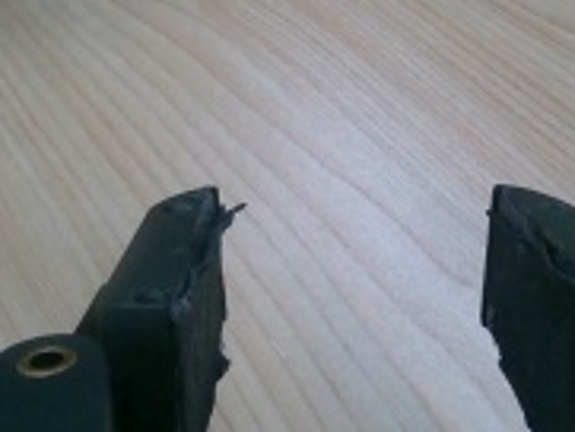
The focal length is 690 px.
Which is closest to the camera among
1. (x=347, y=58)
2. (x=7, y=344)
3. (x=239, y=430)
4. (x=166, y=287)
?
(x=166, y=287)

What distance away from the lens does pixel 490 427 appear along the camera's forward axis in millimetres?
159

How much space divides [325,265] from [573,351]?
0.112m

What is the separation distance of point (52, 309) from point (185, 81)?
0.082 m

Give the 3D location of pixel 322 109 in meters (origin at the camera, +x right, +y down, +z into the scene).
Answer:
(0.011, -0.032, 0.208)

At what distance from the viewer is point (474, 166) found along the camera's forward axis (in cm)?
19.0

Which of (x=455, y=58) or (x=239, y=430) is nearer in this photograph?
(x=239, y=430)

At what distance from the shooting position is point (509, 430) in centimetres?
15.8

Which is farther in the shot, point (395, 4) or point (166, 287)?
point (395, 4)

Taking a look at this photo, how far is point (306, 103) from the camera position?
0.691 feet

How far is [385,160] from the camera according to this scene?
0.196 meters

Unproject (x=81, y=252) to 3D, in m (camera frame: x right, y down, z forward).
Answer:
(-0.060, 0.011, 0.202)

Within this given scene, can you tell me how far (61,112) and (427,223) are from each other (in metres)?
0.124

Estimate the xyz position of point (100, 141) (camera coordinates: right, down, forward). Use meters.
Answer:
(-0.059, -0.024, 0.219)

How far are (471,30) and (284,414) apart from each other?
0.128m

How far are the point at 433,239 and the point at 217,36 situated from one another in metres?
0.102

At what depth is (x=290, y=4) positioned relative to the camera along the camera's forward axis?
23.0 centimetres

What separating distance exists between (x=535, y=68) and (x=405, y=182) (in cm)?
5.3

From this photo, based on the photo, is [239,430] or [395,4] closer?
[239,430]

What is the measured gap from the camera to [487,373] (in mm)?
165

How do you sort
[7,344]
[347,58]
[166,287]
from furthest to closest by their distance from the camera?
[347,58], [7,344], [166,287]

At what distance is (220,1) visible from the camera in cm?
23.7

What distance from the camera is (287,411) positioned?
0.556 feet
